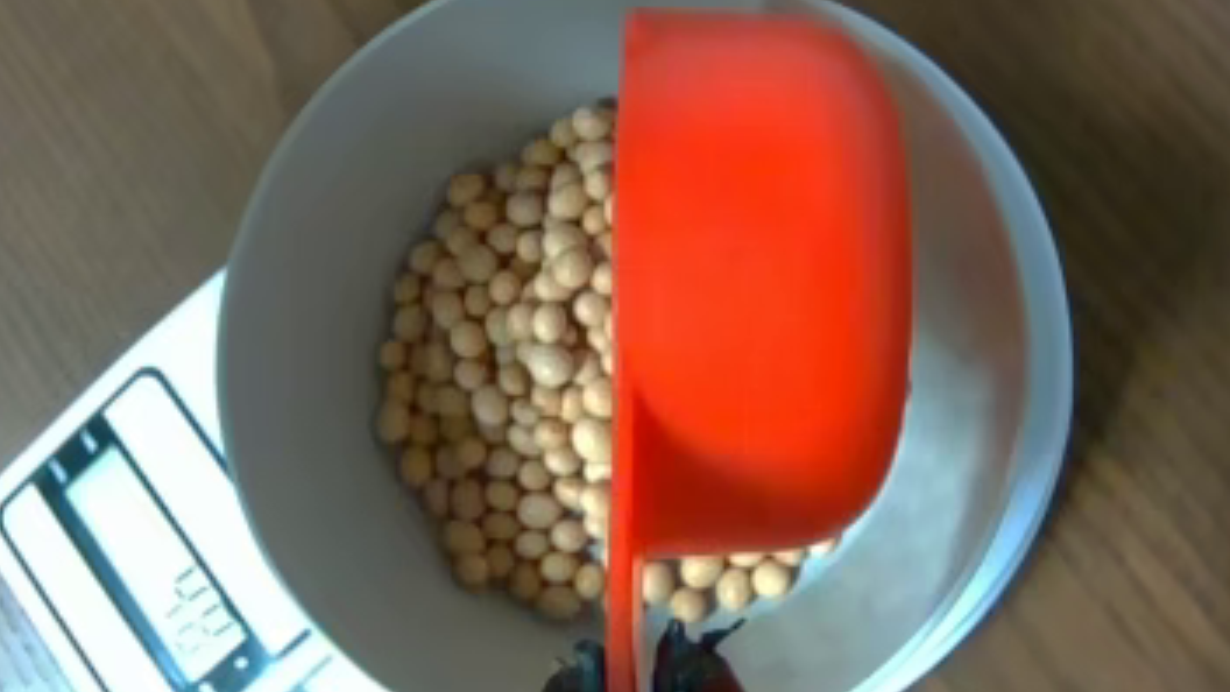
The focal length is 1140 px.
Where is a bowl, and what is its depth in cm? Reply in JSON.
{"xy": [497, 57], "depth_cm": 18.5}
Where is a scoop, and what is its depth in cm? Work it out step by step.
Pixel: (763, 253)
Edges: (617, 371), (907, 376)
Span in the image = √((907 − 617)² + (376 − 371)²) = 290 px
Real span ≈ 2.9 cm
Distance from the camera = focal length × real span ÷ span in the image = 1140 × 2.9 ÷ 290 = 11.4 cm
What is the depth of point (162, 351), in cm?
24.1
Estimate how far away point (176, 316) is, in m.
0.24
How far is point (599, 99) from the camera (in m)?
0.20
